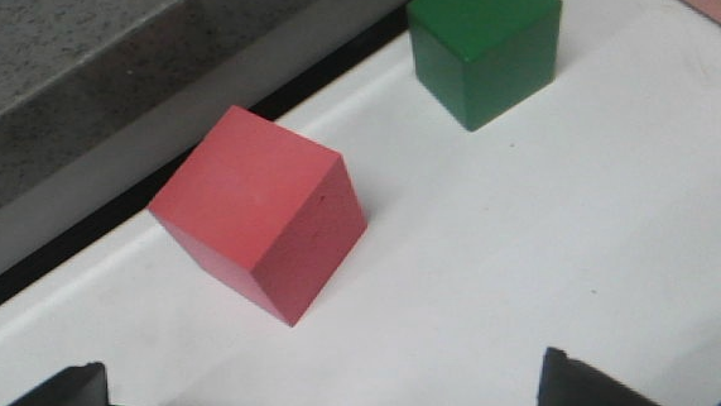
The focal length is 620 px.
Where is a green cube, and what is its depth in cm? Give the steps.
Location: (484, 37)
Edge pixels: (414, 56), (554, 56)
Span in the image = 554 - 414 = 140 px
Actual span ~ 6.3 cm
Depth = focal length * actual span / span in the image = 620 * 6.3 / 140 = 27.9 cm
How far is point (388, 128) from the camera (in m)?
0.314
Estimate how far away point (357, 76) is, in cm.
33.2
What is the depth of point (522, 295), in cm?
26.0
